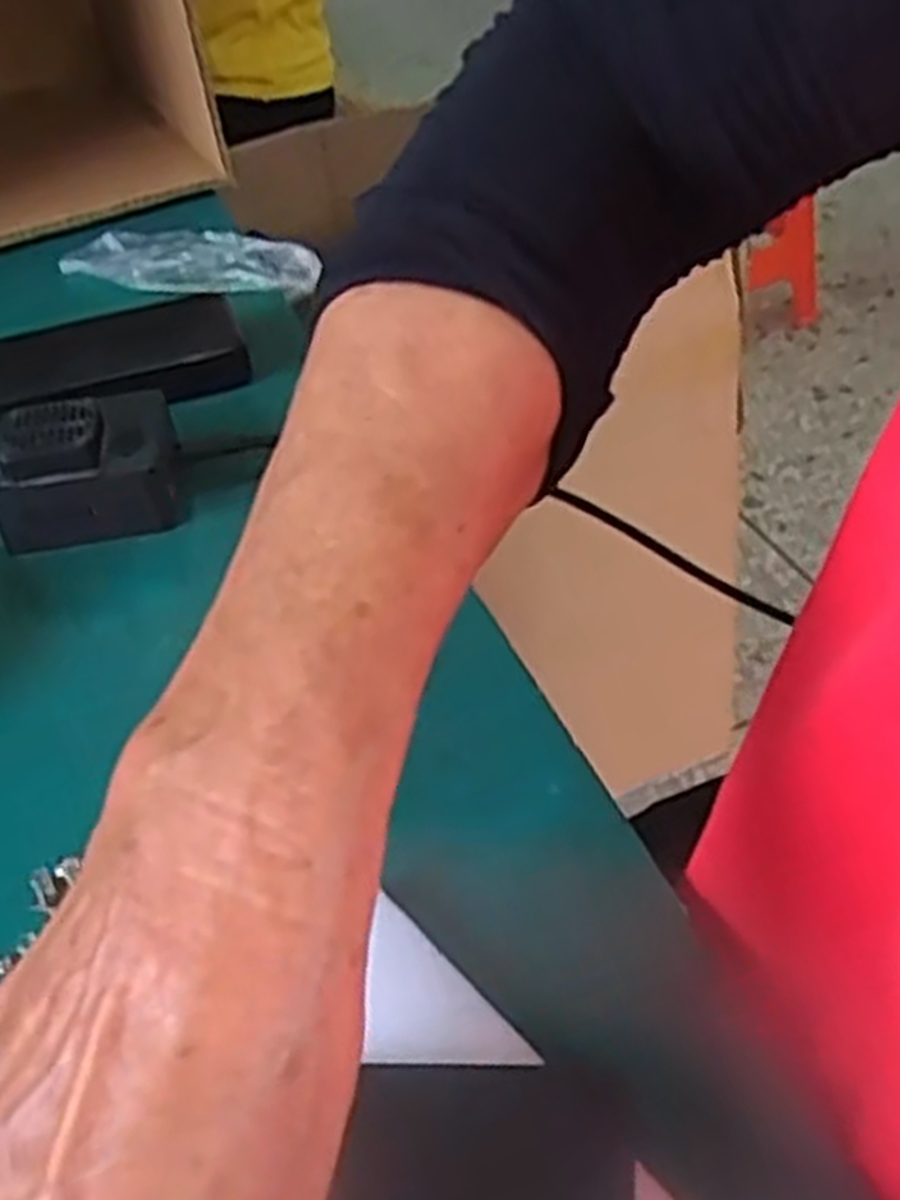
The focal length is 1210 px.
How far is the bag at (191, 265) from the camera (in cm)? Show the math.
Edge pixels: (60, 258), (322, 266)
Physical size ≈ 16.0 cm
Size in pixels = sqrt((322 - 60)^2 + (266 - 258)^2) = 262 px
Distance = focal length * physical size / size in pixels = 1210 * 16.0 / 262 = 73.9 cm
